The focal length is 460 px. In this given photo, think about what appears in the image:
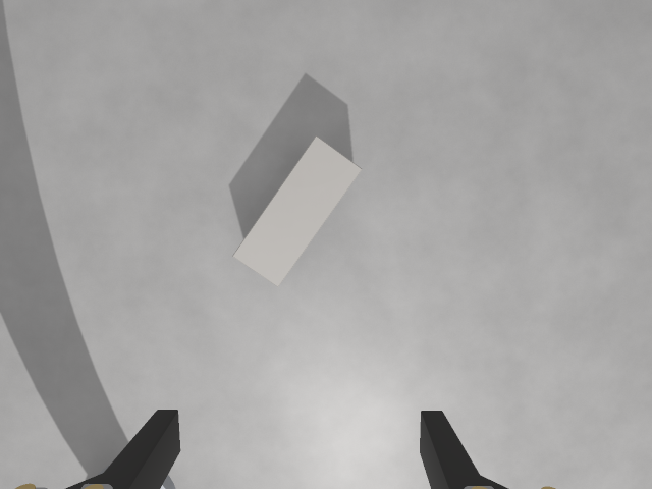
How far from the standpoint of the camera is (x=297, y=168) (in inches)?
14.32

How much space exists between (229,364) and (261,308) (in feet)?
0.217

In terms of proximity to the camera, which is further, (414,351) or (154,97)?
(414,351)

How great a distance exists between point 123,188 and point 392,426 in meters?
0.357

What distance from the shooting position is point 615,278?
0.460 metres

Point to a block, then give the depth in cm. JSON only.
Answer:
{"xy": [296, 211], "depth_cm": 36.8}

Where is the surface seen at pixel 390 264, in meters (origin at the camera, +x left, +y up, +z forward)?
(-0.064, -0.020, 0.451)

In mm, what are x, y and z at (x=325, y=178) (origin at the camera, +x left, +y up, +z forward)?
(0, 53, 366)

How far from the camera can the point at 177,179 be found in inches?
17.06

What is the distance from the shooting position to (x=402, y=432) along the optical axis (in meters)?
0.476

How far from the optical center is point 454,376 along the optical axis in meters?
0.469

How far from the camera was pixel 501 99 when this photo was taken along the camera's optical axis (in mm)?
433

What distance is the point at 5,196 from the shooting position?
43.0 centimetres

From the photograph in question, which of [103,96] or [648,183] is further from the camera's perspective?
[648,183]

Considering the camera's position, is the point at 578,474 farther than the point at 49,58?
Yes

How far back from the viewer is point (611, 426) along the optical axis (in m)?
0.482

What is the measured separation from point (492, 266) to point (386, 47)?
0.234 meters

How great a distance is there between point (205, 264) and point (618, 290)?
16.33 inches
